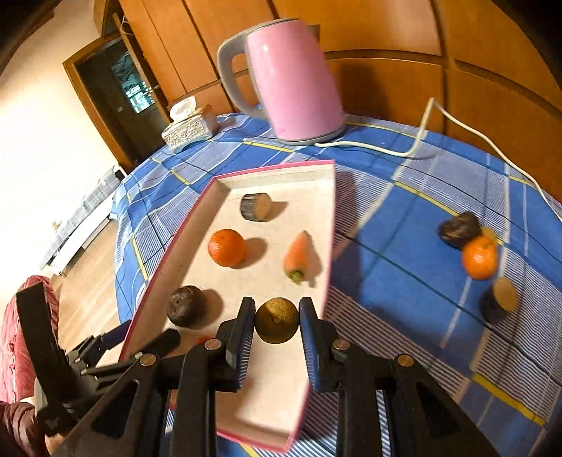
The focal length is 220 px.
Taking 49 cm as the threshold, is the dark cut stub @ (x=256, y=207) beyond it from the camera?
Answer:
no
Check whether the brown-green round fruit @ (x=277, y=325) lies at a greater depth than the pink-rimmed tray @ (x=174, y=253).
Answer:
no
distance from camera to pixel (x=224, y=166) in centimeters?
Answer:
41.2
Quick one: depth of the pink kettle @ (x=291, y=81) in centimeters?
Answer:
27.1
